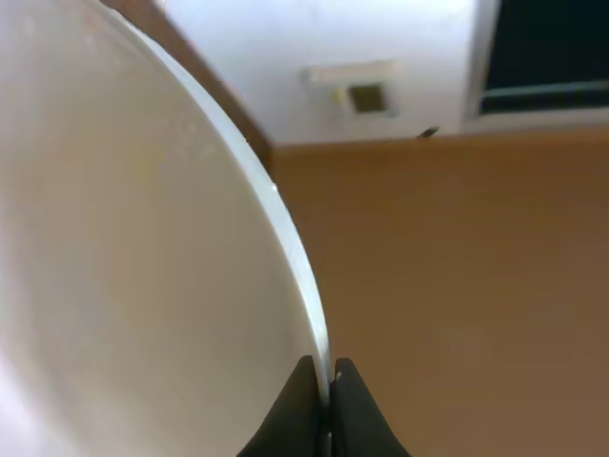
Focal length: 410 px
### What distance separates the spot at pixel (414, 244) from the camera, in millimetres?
704 mm

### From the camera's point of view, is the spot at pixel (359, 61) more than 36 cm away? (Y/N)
Y

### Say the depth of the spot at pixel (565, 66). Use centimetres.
53.3 cm

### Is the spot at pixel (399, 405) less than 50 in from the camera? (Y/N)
Y

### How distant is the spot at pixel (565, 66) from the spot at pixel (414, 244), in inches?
13.4 in

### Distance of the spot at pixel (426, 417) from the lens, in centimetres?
63.5 cm

